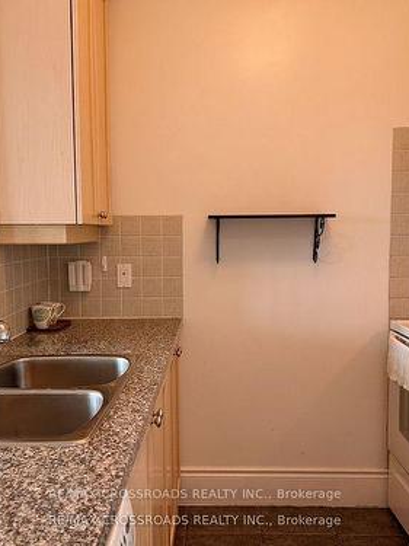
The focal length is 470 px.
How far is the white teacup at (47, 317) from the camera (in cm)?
205.9
